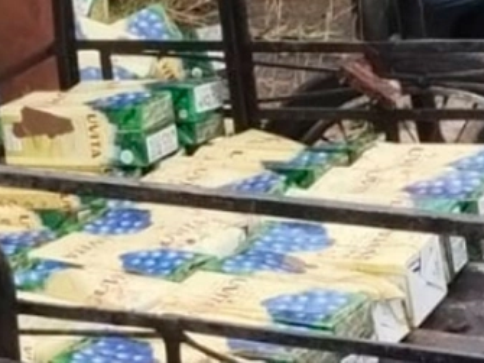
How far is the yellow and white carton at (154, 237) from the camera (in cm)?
275.9
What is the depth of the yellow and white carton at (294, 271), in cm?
262.0
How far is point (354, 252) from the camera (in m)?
2.680
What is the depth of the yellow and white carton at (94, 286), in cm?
264.6
